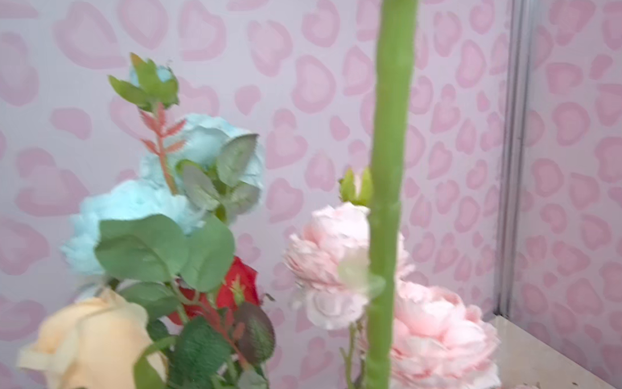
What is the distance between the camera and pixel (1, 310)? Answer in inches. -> 19.1 in
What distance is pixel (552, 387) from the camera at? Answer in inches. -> 23.5 in
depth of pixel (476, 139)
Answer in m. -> 0.711 m
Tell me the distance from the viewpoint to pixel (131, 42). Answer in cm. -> 49.3 cm
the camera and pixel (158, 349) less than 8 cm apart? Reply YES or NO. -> NO
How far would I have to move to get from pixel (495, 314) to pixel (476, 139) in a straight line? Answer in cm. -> 40.9 cm
